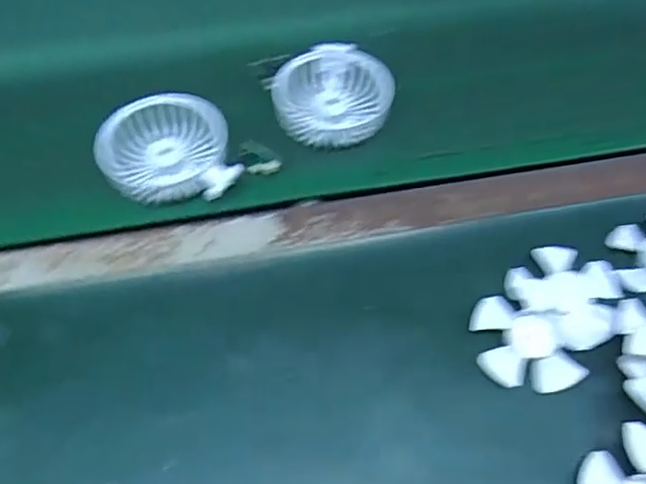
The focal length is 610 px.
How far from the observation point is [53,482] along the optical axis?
35.4 cm

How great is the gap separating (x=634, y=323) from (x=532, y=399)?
83 millimetres

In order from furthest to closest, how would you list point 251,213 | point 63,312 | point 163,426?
point 251,213 > point 63,312 > point 163,426

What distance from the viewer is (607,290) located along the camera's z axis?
0.41 meters

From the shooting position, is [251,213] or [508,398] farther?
[251,213]

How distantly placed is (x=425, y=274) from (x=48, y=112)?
23.41 inches

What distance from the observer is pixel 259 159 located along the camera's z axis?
1.545ft

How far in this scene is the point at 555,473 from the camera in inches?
14.22

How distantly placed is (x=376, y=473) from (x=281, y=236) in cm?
17.5

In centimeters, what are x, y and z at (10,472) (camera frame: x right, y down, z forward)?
(-18.2, 13.4, 35.3)

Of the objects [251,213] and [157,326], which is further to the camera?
[251,213]

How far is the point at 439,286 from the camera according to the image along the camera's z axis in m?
0.41

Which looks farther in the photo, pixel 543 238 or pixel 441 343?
pixel 543 238

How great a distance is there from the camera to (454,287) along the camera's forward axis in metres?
0.41

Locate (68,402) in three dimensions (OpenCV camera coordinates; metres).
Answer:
(-0.159, 0.100, 0.378)

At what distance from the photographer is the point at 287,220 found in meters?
0.45

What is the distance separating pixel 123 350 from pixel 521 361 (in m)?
0.26

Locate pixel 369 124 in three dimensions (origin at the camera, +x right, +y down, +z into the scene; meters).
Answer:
(0.038, -0.096, 0.497)

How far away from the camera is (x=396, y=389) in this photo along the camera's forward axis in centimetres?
38.3

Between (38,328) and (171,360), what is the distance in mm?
93

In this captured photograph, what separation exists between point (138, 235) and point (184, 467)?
0.17 metres

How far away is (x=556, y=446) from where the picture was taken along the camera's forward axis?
0.37m

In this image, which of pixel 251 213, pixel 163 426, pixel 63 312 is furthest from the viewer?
pixel 251 213
